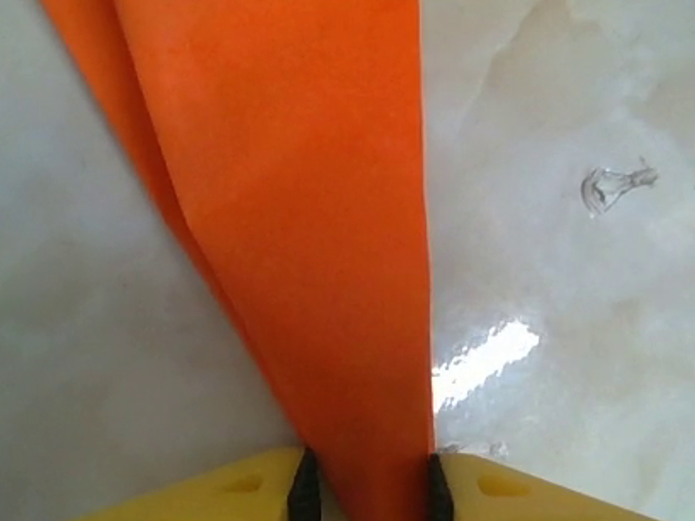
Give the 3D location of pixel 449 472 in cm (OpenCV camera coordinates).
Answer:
(1.3, 2.7, 8.4)

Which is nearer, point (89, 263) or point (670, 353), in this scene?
point (89, 263)

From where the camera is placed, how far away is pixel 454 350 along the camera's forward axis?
101mm

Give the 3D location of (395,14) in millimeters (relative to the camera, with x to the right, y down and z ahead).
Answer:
(6, -33, 89)

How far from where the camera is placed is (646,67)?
0.104 m

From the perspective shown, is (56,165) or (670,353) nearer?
(56,165)

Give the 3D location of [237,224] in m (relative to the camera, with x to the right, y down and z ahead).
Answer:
(-0.014, -0.005, 0.087)

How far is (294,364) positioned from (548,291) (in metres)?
0.041

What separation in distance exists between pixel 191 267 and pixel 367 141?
0.094 feet

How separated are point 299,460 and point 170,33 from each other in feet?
0.183

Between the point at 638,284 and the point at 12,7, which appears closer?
the point at 12,7

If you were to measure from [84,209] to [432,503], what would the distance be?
5.9cm

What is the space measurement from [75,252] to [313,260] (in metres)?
0.030

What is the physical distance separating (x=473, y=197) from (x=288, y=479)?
1.86 inches

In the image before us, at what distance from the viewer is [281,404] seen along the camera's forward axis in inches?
3.68

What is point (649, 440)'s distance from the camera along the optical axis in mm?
113

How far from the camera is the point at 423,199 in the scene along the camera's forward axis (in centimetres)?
9.4

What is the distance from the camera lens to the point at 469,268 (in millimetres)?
100

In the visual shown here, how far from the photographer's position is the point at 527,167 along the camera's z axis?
0.100 metres

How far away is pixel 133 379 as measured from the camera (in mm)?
88

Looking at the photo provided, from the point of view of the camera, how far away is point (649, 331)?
111 mm
